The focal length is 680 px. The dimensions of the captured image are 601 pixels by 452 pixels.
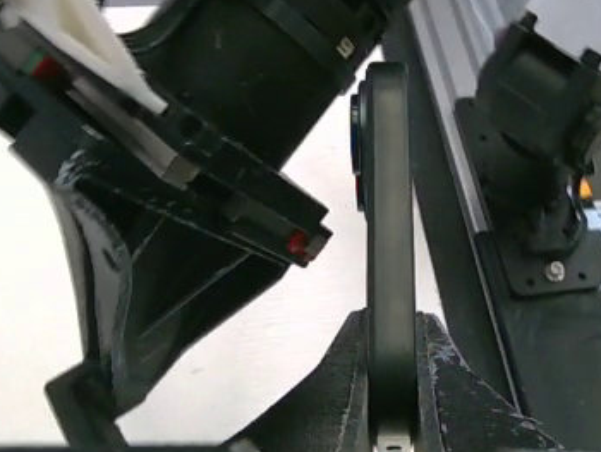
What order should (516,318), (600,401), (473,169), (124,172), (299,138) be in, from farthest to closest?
(473,169) > (516,318) > (600,401) > (299,138) > (124,172)

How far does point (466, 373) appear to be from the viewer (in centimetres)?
10.3

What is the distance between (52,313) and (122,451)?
1.515ft

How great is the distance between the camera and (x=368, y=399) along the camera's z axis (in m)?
0.10

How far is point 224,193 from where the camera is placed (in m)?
0.19

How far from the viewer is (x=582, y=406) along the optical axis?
1.345 ft

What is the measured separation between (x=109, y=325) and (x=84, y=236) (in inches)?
1.37

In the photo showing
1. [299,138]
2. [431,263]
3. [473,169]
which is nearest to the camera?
[299,138]

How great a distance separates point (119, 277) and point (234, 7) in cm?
8.3

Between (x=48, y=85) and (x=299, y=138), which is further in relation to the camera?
(x=299, y=138)

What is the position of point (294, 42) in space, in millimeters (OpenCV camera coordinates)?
(-1, -50, 189)

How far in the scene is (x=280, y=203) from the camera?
20.2 centimetres

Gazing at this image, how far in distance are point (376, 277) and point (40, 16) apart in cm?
8.7

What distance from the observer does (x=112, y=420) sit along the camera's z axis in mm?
235

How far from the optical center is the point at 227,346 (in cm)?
45.0

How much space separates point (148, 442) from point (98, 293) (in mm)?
224

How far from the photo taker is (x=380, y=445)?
0.11 m

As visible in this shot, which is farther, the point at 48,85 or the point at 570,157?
the point at 570,157

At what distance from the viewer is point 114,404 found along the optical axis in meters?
0.24

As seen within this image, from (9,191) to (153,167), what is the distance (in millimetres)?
403

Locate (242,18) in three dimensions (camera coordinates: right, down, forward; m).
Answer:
(-0.015, -0.056, 0.188)

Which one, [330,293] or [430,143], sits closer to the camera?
[330,293]

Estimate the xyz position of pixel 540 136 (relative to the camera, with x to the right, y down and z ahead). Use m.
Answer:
(0.153, -0.057, 0.415)
